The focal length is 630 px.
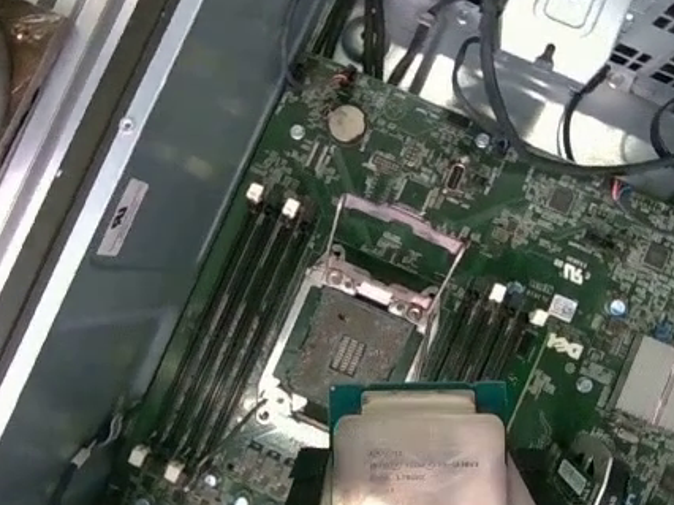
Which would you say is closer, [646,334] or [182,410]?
[646,334]

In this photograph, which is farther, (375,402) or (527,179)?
(527,179)

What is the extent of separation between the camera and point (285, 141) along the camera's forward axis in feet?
1.130

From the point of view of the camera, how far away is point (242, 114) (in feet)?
1.013

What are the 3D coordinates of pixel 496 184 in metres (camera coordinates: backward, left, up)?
(-0.332, -0.086, 0.037)

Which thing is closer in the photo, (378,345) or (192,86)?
(192,86)

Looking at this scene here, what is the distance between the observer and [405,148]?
338mm

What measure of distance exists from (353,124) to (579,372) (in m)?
0.178

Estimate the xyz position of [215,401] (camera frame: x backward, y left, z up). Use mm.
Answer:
(-340, 63, -78)

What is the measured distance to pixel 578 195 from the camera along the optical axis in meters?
0.328

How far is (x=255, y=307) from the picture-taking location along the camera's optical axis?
0.340 meters

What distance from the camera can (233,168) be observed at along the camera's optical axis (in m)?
0.330

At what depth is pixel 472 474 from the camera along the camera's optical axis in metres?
0.152

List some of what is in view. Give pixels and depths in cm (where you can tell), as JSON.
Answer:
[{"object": "cpu cover", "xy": [402, 220]}, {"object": "green motherboard", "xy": [625, 285], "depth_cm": 32.3}]

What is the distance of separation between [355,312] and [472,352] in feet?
0.212

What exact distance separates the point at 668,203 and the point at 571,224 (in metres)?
0.053

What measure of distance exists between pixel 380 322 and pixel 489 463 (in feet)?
0.591

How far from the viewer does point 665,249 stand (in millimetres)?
321
